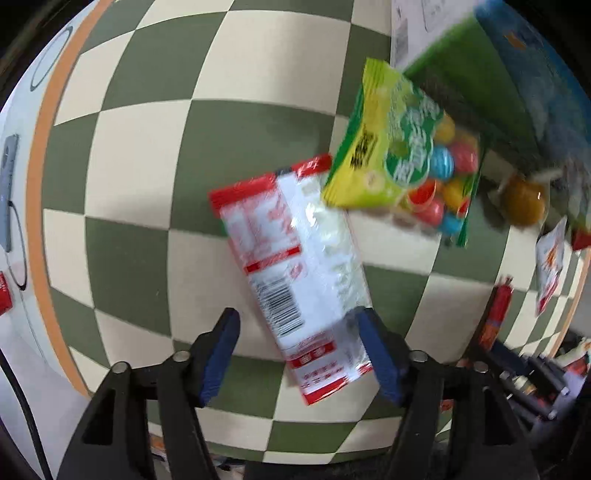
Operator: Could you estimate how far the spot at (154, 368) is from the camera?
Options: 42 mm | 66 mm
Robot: 66 mm
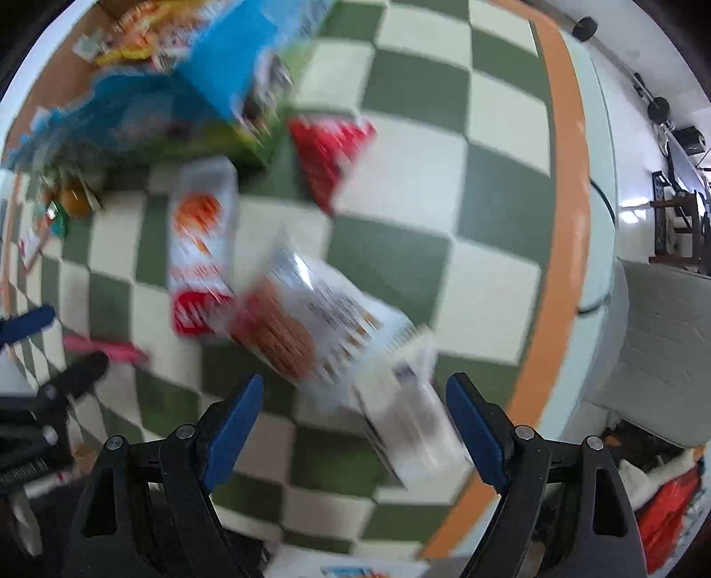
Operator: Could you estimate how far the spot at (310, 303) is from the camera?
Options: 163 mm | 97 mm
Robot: 163 mm
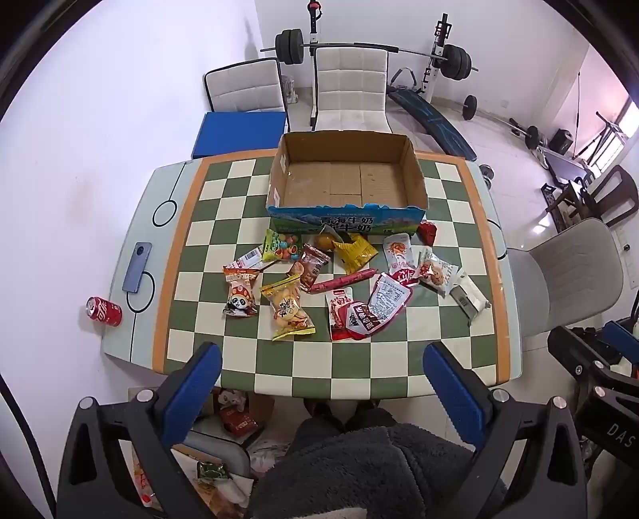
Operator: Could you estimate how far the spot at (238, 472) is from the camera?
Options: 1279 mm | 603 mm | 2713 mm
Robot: 603 mm
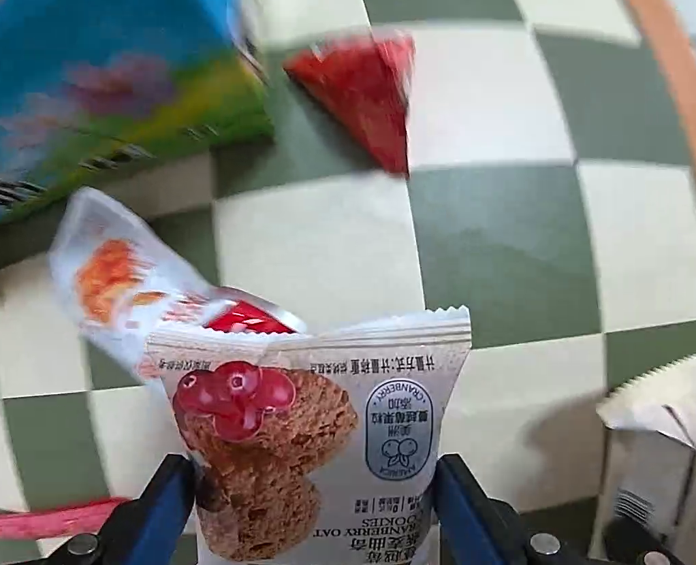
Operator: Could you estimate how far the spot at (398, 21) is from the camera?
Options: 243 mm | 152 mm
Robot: 152 mm
